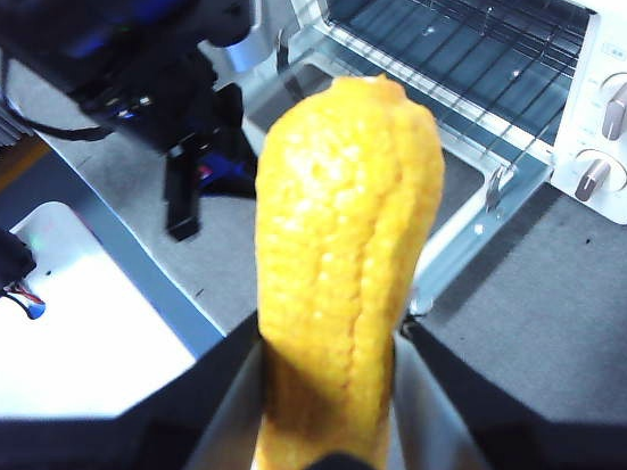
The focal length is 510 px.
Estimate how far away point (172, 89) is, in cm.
27.6
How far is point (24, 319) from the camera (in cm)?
49.9
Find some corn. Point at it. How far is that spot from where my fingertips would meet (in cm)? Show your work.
Where the fingertips would meet: pixel (330, 322), depth ~ 13.4 cm
Corn: pixel (351, 176), depth ~ 9.2 cm
Forward = object depth - fingertip depth = 9.2 - 13.4 = -4.2 cm
Right of the fingertips ~ 0.4 cm
Down from the fingertips ~ -3.4 cm
Straight-line distance = sqrt(forward**2 + right**2 + down**2) = sqrt((-4.2)**2 + 0.4**2 + (-3.4)**2) = 5.4 cm
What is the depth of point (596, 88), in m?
0.301
